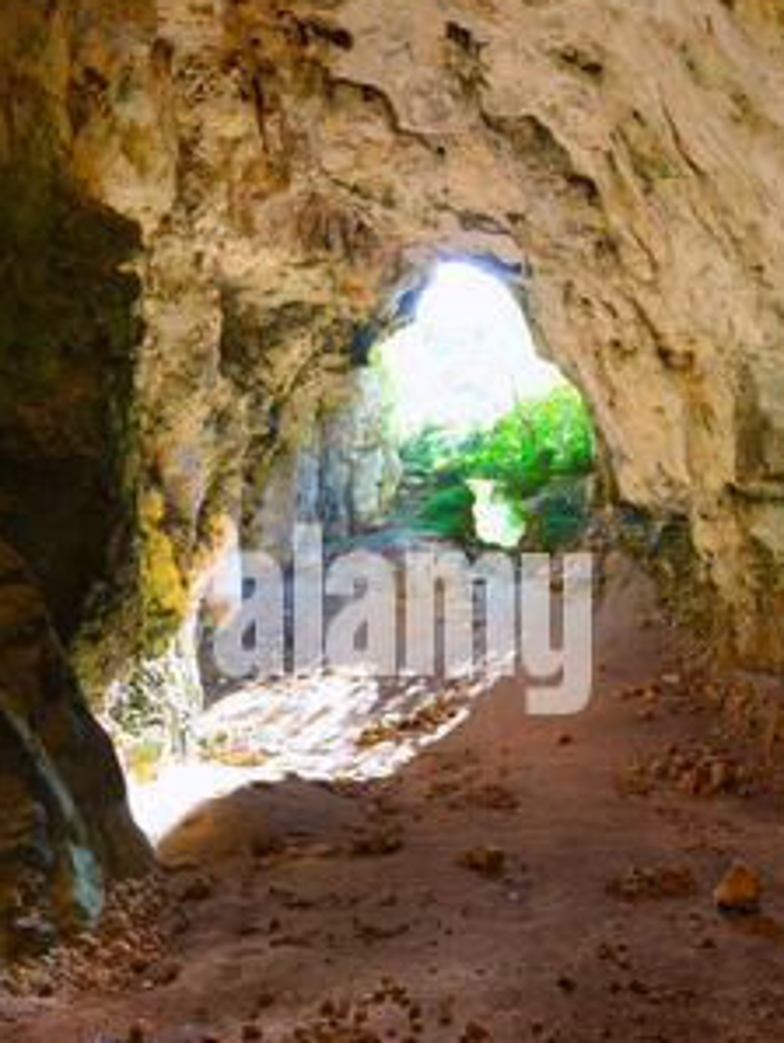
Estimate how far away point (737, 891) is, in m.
4.648
